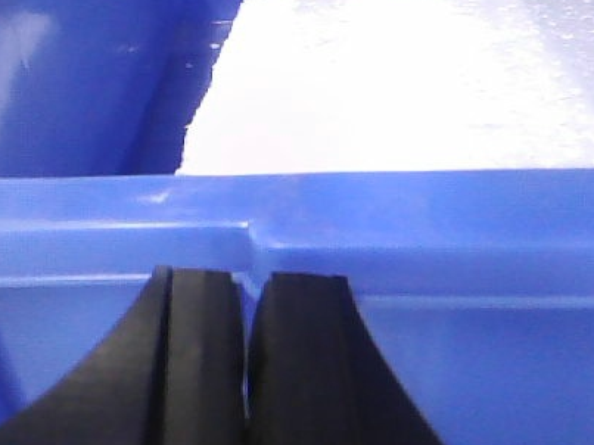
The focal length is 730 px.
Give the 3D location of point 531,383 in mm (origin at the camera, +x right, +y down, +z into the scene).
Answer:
(53, 37, 178)

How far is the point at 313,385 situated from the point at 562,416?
0.118 metres

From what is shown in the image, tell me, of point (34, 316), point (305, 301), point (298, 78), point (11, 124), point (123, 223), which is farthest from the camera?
point (298, 78)

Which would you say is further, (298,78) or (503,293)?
(298,78)

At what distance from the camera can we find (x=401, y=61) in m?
0.386

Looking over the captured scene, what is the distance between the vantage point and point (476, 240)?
13.6cm

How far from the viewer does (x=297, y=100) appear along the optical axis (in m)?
0.349

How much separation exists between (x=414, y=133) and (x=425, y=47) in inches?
3.67

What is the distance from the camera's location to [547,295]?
0.463 feet

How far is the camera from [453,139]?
319 millimetres

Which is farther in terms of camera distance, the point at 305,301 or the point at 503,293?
the point at 503,293

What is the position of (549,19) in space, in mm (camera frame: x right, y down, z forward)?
(142, -116, 422)

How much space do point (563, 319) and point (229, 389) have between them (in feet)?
0.303

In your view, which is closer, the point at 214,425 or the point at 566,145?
the point at 214,425

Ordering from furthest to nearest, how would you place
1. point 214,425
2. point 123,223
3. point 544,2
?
point 544,2
point 123,223
point 214,425

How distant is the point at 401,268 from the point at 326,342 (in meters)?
0.043

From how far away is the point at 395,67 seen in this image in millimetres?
381

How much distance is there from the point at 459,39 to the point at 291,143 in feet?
0.472

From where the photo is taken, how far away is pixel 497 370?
0.174 metres

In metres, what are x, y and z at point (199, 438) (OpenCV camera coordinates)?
(-0.011, 0.024, 0.084)

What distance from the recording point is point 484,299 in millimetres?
142

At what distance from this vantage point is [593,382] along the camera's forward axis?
177 millimetres

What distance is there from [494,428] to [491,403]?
1.1cm
